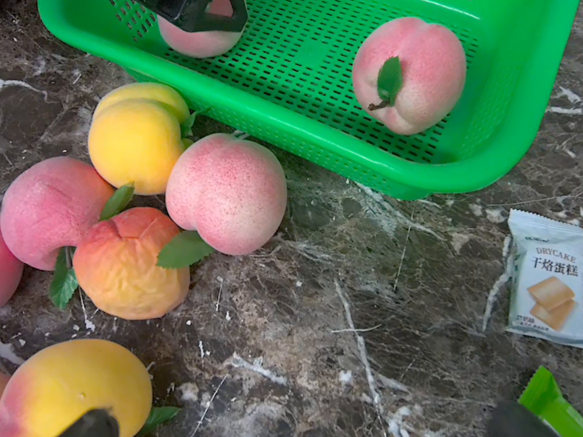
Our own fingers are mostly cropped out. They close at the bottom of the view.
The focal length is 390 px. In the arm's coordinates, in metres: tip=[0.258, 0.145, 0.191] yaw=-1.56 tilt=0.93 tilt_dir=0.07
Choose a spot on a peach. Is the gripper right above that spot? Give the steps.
Peach: at (226, 187)
Going straight down, the gripper lands at: (326, 416)
Error right in the picture ≈ -0.059 m
Error up in the picture ≈ 0.120 m
Picture right, in the arm's axes = (cos(yaw), sin(yaw)) = (cos(-1.56), sin(-1.56)) = (0.011, -1.000)
Picture up, in the arm's axes = (-sin(yaw), cos(yaw)) = (1.000, 0.011)
Move = error right × picture right + error up × picture up = -0.059 × (0.011, -1.000) + 0.120 × (1.000, 0.011) = (0.119, 0.060) m
Goal = tip + move = (0.258, 0.145) + (0.119, 0.060) = (0.377, 0.205) m
Length of the move = √(0.119² + 0.060²) = 0.133 m
Lined up (within 0.02 m)? 0.133 ≥ 0.02, so no
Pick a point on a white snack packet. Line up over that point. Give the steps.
White snack packet: at (548, 242)
Going straight down, the gripper lands at: (326, 416)
Error right in the picture ≈ 0.158 m
Error up in the picture ≈ 0.105 m
Picture right, in the arm's axes = (cos(yaw), sin(yaw)) = (cos(-1.56), sin(-1.56)) = (0.011, -1.000)
Picture up, in the arm's axes = (-sin(yaw), cos(yaw)) = (1.000, 0.011)
Move = error right × picture right + error up × picture up = 0.158 × (0.011, -1.000) + 0.105 × (1.000, 0.011) = (0.107, -0.157) m
Goal = tip + move = (0.258, 0.145) + (0.107, -0.157) = (0.365, -0.012) m
Length of the move = √(0.107² + (-0.157)²) = 0.190 m
Lined up before the move (within 0.02 m)? 0.190 ≥ 0.02, so no
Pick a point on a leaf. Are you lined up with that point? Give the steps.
Leaf: at (126, 192)
Going straight down, the gripper lands at: (326, 416)
Error right in the picture ≈ -0.134 m
Error up in the picture ≈ 0.126 m
Picture right, in the arm's axes = (cos(yaw), sin(yaw)) = (cos(-1.56), sin(-1.56)) = (0.011, -1.000)
Picture up, in the arm's axes = (-sin(yaw), cos(yaw)) = (1.000, 0.011)
Move = error right × picture right + error up × picture up = -0.134 × (0.011, -1.000) + 0.126 × (1.000, 0.011) = (0.125, 0.135) m
Goal = tip + move = (0.258, 0.145) + (0.125, 0.135) = (0.383, 0.280) m
Length of the move = √(0.125² + 0.135²) = 0.184 m
Lined up (within 0.02 m)? 0.184 ≥ 0.02, so no
